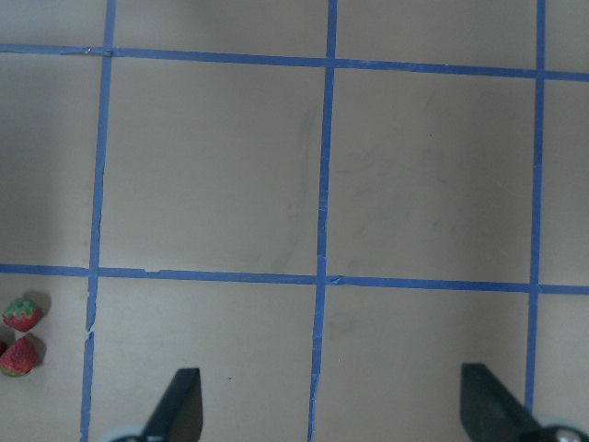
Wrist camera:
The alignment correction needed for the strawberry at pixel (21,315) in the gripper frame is 11.4 inches left and 2.5 inches down.
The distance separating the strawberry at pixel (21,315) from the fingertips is 15.4 inches.
